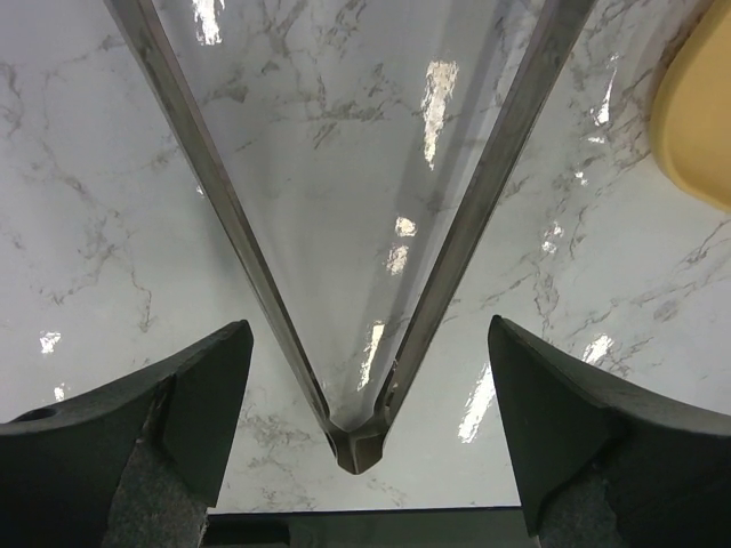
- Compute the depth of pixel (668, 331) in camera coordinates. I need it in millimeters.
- 222 mm
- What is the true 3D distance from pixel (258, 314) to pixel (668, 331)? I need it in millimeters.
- 199 mm
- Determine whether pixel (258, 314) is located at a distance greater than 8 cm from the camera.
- Yes
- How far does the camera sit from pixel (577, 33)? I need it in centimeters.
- 13.8 cm
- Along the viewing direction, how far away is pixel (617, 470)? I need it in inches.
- 2.8 in
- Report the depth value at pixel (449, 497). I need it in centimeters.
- 28.2 cm
